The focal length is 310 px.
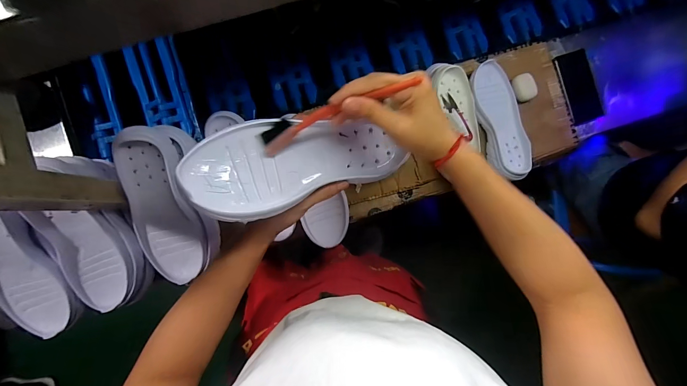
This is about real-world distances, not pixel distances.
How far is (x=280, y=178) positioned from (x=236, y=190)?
1.98 inches

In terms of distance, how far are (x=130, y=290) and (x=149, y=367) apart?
289mm

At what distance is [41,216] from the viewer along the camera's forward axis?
469 mm

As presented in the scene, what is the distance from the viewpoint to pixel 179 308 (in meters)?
0.346

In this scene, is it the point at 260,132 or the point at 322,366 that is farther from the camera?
the point at 260,132

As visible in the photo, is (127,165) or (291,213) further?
(127,165)

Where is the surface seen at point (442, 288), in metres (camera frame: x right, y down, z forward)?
(0.325, 0.313, 1.008)

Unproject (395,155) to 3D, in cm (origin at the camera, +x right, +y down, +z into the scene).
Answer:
(6.7, -4.9, 40.0)

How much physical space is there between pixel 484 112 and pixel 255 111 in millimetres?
492

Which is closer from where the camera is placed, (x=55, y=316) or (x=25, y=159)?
(x=25, y=159)

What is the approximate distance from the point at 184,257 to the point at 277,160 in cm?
33.8

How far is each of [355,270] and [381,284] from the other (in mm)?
61

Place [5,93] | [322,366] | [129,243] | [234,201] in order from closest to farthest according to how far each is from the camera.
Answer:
1. [322,366]
2. [234,201]
3. [5,93]
4. [129,243]

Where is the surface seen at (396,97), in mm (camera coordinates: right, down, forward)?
(49, -88, 284)

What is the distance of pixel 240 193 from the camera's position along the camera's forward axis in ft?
1.000

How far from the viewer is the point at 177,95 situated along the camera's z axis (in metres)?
0.670

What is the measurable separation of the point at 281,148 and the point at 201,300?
19.4cm

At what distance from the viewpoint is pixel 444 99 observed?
1.935 ft

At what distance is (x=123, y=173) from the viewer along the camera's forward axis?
47.7cm

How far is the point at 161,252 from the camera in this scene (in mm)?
542

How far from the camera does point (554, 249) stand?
29.8cm

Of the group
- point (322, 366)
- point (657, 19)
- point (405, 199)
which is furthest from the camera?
point (657, 19)

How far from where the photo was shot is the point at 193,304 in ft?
1.126
